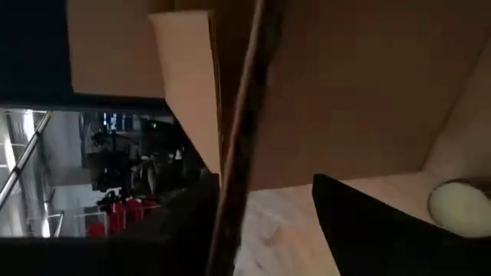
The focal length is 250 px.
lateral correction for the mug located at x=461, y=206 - Right.
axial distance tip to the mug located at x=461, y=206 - 125 millimetres.
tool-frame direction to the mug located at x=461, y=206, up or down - Down.
